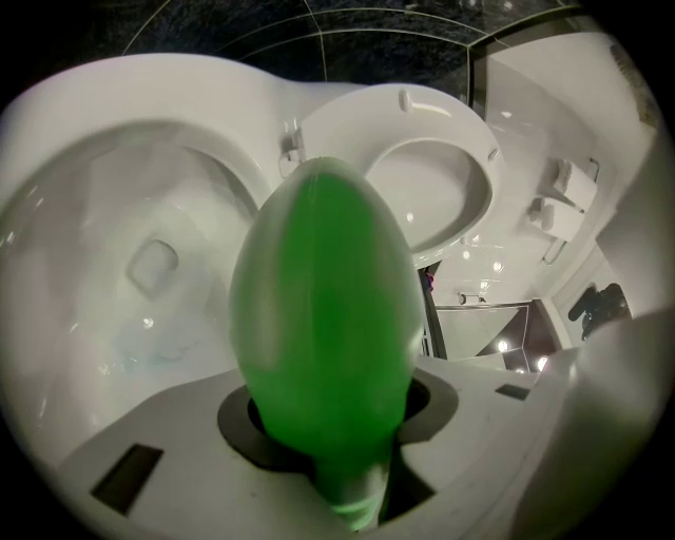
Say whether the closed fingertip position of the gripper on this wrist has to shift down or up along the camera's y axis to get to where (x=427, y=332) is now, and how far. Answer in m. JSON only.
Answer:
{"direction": "down", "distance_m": 0.172}

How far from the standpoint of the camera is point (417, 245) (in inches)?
12.35

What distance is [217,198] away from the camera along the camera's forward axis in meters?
0.21

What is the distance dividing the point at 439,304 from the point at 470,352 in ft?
3.27

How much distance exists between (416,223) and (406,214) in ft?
0.10

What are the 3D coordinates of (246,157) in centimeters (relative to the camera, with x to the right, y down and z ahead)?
(-10.2, -12.3, 14.9)

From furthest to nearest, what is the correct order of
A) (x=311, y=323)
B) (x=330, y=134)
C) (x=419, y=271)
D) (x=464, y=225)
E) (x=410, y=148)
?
(x=419, y=271)
(x=464, y=225)
(x=410, y=148)
(x=330, y=134)
(x=311, y=323)

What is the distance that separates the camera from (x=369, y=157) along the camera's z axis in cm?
16.8

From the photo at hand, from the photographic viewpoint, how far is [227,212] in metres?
0.24

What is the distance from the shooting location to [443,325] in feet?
3.15

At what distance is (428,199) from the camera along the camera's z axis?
0.930ft

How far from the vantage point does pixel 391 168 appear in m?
0.24

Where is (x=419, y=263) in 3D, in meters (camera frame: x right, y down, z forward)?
(0.190, -0.003, 0.336)

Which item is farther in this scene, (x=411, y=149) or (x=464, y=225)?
(x=464, y=225)

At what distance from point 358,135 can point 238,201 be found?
8.22 inches

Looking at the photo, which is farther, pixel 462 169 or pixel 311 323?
pixel 462 169

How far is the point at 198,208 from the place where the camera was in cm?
20.6

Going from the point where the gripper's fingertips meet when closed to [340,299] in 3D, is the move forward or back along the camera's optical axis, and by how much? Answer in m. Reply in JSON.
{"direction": "back", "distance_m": 0.057}

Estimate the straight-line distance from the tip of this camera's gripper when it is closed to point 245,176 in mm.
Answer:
207

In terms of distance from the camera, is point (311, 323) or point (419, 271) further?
point (419, 271)

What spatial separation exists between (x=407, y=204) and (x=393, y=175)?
0.07m

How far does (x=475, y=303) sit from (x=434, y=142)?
94.9 cm

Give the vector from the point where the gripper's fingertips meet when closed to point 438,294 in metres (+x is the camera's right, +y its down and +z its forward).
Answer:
(0.590, 0.123, 0.712)

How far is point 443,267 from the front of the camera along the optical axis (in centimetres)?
68.1

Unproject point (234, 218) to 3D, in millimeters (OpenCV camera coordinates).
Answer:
(-176, -80, 247)

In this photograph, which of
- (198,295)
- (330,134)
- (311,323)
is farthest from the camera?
(198,295)

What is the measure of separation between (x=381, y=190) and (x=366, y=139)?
112mm
